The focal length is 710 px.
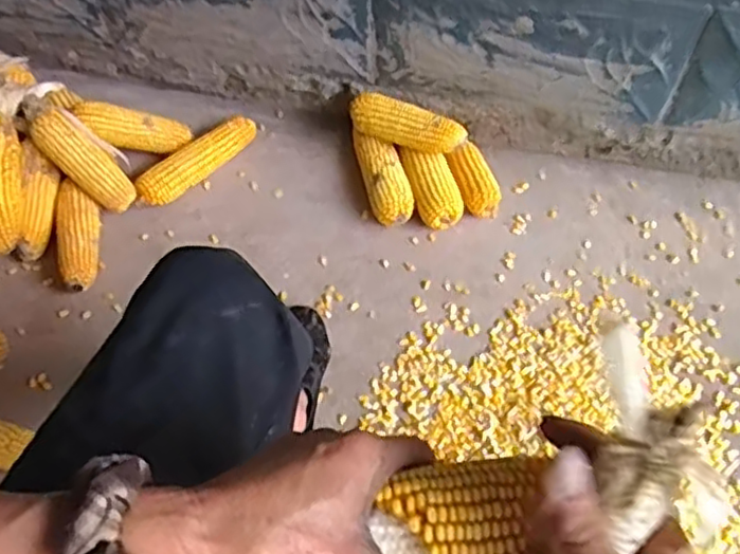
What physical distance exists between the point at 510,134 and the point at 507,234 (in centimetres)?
16.6

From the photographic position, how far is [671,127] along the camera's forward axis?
975 millimetres

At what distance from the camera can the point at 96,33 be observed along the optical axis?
1.092 metres

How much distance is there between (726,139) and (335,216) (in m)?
0.562

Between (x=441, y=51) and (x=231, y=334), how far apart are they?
620mm

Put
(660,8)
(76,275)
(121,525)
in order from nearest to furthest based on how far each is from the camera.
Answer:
(121,525) < (660,8) < (76,275)

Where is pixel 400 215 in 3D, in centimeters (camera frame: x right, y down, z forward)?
(4.5, -9.0, 102.9)

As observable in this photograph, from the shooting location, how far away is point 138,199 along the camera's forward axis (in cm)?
104.7

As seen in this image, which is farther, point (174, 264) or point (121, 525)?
point (174, 264)

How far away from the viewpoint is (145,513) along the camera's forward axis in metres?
0.267

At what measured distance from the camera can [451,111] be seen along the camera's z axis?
106.7 centimetres

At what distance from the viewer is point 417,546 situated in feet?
1.013

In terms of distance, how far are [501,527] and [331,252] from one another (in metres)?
0.749

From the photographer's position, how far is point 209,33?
1.047 m

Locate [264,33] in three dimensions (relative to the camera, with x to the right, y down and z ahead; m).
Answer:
(-0.151, -0.347, 1.008)

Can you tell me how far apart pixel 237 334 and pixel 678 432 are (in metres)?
0.288

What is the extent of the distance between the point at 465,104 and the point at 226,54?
370 millimetres

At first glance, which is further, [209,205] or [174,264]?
[209,205]

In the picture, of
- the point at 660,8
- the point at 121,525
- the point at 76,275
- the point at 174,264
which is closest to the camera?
the point at 121,525

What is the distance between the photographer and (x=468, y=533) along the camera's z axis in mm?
303

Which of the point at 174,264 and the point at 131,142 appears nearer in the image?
the point at 174,264

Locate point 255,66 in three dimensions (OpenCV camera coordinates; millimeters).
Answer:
(-174, -322, 1078)

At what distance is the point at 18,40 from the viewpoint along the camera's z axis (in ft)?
3.832
